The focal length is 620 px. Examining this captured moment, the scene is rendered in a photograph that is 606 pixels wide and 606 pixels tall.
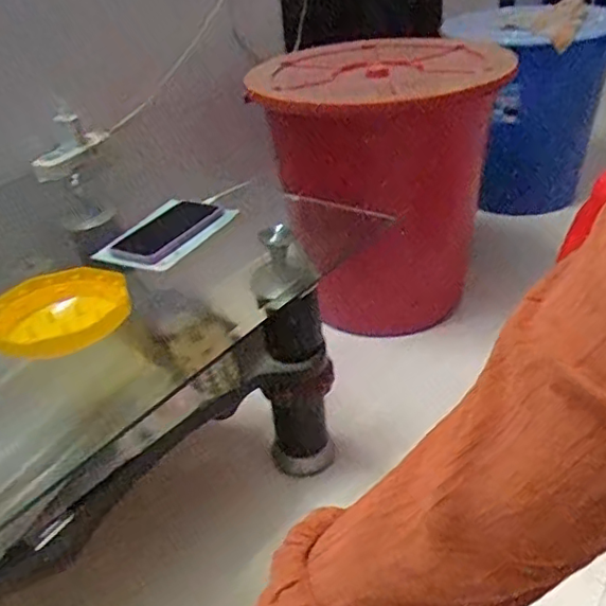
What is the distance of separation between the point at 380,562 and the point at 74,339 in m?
0.41

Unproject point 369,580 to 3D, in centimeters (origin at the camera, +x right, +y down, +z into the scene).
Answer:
(3.1, 13.0, 28.9)

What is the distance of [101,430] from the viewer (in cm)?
73.6

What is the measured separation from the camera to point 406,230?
1.27 meters

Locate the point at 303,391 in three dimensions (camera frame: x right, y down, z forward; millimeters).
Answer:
(1, 136, 951)

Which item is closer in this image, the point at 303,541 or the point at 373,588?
the point at 373,588

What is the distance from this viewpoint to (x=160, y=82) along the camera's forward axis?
113.1 cm

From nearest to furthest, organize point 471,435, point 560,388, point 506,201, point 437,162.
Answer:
point 560,388, point 471,435, point 437,162, point 506,201

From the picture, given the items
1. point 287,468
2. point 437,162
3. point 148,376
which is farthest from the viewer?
point 437,162

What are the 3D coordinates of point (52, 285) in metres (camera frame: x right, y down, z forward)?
(-0.289, -0.020, 0.711)

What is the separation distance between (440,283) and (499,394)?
1.19 metres

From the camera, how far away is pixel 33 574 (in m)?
0.69

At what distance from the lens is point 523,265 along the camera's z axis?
1735 millimetres

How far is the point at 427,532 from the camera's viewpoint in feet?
0.87

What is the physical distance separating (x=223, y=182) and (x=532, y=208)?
0.86 m

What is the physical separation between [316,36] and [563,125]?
74.9cm

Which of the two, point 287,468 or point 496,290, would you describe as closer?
point 287,468

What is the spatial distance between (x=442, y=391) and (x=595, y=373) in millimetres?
1446

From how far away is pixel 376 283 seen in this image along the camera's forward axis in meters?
1.28

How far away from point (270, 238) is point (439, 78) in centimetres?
78.3

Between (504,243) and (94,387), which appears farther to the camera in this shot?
(504,243)

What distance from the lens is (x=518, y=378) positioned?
9.47 inches

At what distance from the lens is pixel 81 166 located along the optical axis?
1.15m
